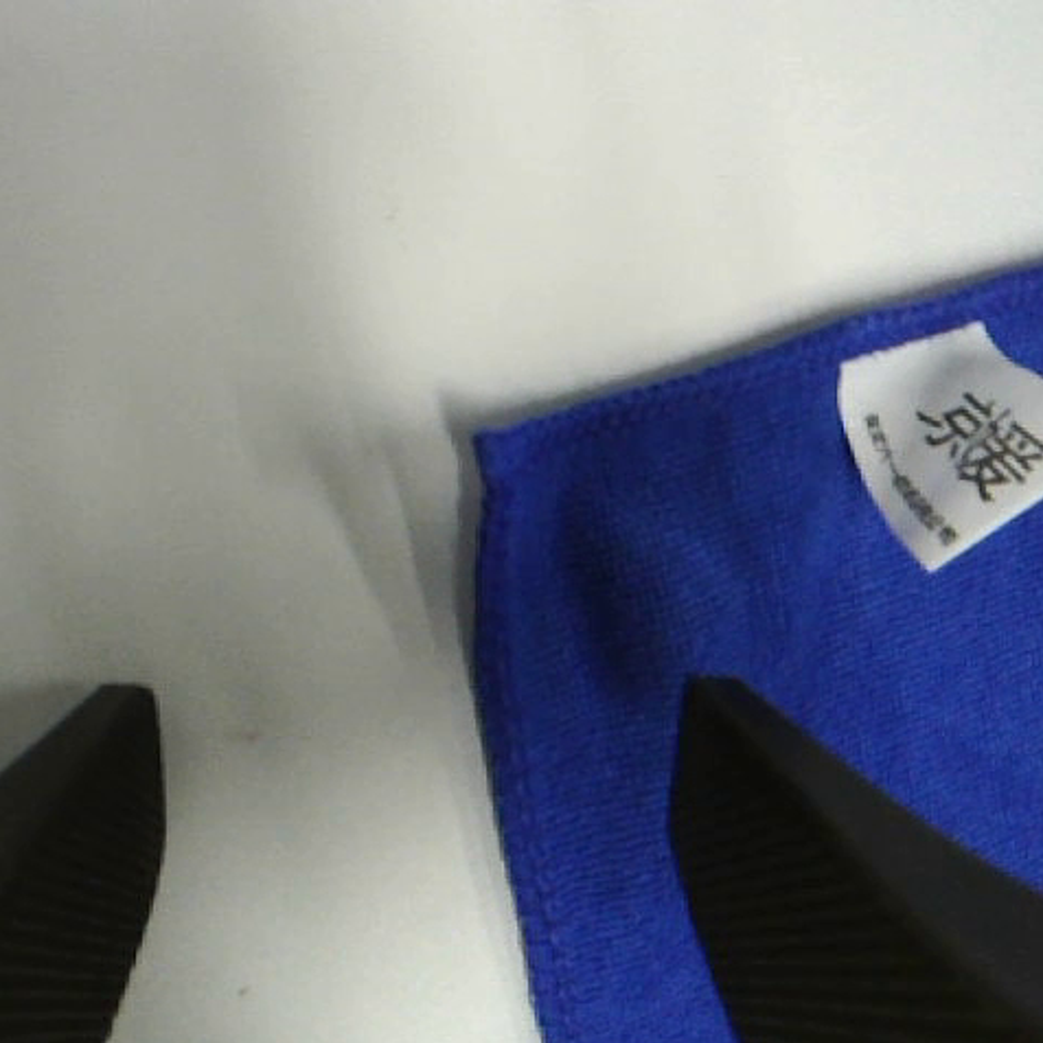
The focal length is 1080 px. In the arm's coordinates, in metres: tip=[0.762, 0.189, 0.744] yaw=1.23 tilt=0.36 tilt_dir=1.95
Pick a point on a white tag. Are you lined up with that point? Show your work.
White tag: at (969, 445)
Spot straight below the gripper: (375, 714)
Offset right in the image ~ 0.074 m
Offset up in the image ~ 0.035 m
Image right, in the arm's axes = (cos(yaw), sin(yaw)) = (cos(1.23), sin(1.23)) = (0.334, 0.942)
Image up, in the arm's axes = (-sin(yaw), cos(yaw)) = (-0.942, 0.334)
Move = offset right * image right + offset up * image up = 0.074 * (0.334, 0.942) + 0.035 * (-0.942, 0.334) = (-0.008, 0.081) m
Goal = tip + move = (0.762, 0.189) + (-0.008, 0.081) = (0.754, 0.270) m
Distance to move = sqrt((-0.008)**2 + 0.081**2) = 0.081 m
Lined up (within 0.02 m)? 0.081 >= 0.02, so no
